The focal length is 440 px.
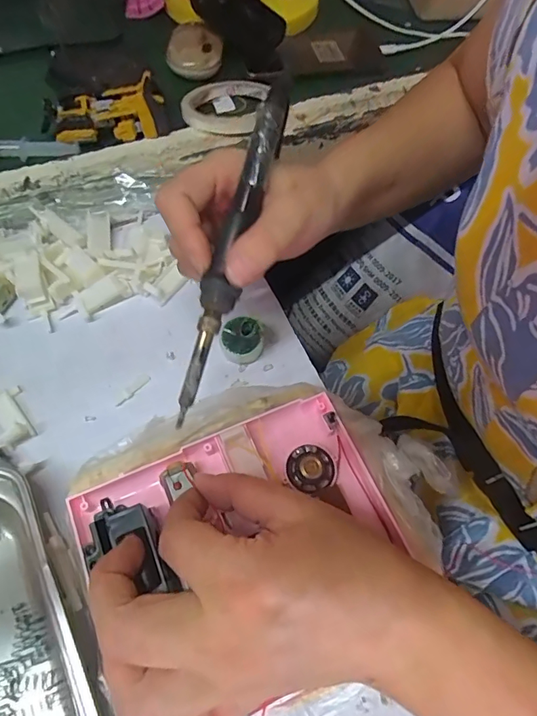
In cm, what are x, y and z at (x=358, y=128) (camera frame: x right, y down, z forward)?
(9.3, -23.9, 46.8)

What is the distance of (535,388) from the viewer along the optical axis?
216 millimetres

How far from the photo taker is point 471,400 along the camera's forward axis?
0.310 m

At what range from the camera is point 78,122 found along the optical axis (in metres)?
0.399

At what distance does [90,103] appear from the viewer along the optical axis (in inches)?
16.51

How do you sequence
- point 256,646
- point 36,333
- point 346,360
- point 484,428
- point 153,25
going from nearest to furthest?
1. point 256,646
2. point 484,428
3. point 36,333
4. point 346,360
5. point 153,25

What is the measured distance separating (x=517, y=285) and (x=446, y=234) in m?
0.608

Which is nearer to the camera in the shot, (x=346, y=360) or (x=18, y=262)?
(x=18, y=262)

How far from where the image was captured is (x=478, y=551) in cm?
31.9

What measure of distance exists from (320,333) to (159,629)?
0.803m

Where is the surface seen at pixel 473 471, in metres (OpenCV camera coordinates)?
(0.149, 0.083, 0.334)

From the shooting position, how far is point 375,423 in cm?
28.6

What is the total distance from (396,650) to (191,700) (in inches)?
3.19

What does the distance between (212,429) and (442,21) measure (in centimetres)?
61.7

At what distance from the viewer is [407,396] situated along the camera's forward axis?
0.370 metres

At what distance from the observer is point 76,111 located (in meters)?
0.422

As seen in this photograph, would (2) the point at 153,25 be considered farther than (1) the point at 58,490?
Yes

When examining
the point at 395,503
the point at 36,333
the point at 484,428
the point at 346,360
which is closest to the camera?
the point at 395,503

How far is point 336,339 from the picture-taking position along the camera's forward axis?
3.042 ft

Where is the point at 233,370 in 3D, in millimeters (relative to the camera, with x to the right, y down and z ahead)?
(-27, 9, 328)

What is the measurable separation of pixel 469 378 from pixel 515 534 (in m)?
0.113

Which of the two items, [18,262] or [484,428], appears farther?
[18,262]

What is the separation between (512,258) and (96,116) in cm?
38.1
